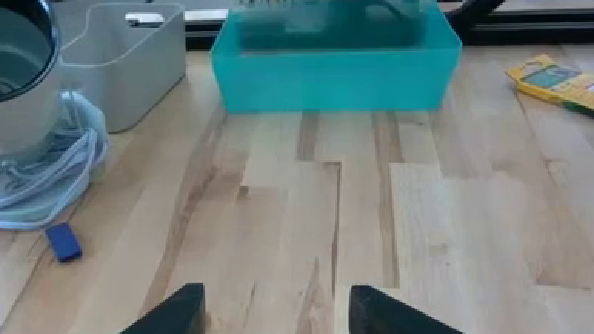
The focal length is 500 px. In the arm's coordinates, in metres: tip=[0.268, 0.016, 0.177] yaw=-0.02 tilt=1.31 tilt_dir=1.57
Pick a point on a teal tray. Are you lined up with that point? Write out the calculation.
Teal tray: pixel (328, 66)
Spot straight below the gripper: below the image
Offset right in the image ≈ 0.081 m
Offset up in the image ≈ 0.432 m
Image right, in the arm's axes = (cos(yaw), sin(yaw)) = (cos(-0.02), sin(-0.02)) = (1.000, -0.020)
Image up, in the arm's axes = (-sin(yaw), cos(yaw)) = (0.020, 1.000)
Move = offset right × image right + offset up × image up = 0.081 × (1.000, -0.020) + 0.432 × (0.020, 1.000) = (0.090, 0.430) m
Target = tip + move = (0.268, 0.016) + (0.090, 0.430) = (0.358, 0.446) m
Length of the move = √(0.090² + 0.430²) = 0.439 m
Lined up (within 0.02 m)? 0.439 ≥ 0.02, so no
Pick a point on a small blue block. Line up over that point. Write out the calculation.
Small blue block: pixel (62, 237)
Spot straight below the gripper: below the image
Offset right in the image ≈ -0.158 m
Offset up in the image ≈ 0.240 m
Image right, in the arm's axes = (cos(yaw), sin(yaw)) = (cos(-0.02), sin(-0.02)) = (1.000, -0.020)
Image up, in the arm's axes = (-sin(yaw), cos(yaw)) = (0.020, 1.000)
Move = offset right × image right + offset up × image up = -0.158 × (1.000, -0.020) + 0.240 × (0.020, 1.000) = (-0.153, 0.243) m
Target = tip + move = (0.268, 0.016) + (-0.153, 0.243) = (0.115, 0.259) m
Length of the move = √((-0.153)² + 0.243²) = 0.287 m
Lined up to begin with (within 0.02 m)? 0.287 ≥ 0.02, so no
